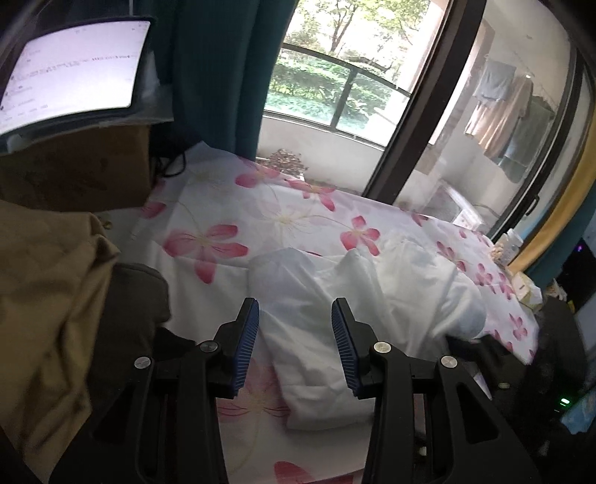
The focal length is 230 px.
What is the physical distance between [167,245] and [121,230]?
0.070 meters

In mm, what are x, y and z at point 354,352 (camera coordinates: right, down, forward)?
(22, 41, 78)

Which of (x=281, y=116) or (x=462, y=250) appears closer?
(x=462, y=250)

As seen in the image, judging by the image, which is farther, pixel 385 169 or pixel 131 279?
pixel 385 169

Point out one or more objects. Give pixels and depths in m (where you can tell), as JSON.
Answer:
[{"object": "lit tablet", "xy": [71, 71]}, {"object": "white garment", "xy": [316, 298]}, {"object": "brown box", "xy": [75, 167]}, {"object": "teal curtain", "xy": [215, 75], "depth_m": 0.257}]

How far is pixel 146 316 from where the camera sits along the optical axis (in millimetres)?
128

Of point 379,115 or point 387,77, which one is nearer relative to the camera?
point 387,77

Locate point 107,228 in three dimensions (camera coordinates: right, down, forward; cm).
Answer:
(-23.5, -2.0, 21.8)

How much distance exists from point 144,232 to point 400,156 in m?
0.551

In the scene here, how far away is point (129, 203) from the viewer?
25.1 cm

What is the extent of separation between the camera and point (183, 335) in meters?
0.180

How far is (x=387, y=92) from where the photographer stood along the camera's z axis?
5.105 ft

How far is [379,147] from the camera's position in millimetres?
1862

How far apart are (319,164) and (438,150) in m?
1.204

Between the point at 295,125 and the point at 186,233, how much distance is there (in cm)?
164.5

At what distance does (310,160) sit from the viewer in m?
1.838

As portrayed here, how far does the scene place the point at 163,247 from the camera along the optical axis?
0.227m

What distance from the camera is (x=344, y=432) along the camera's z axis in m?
0.155
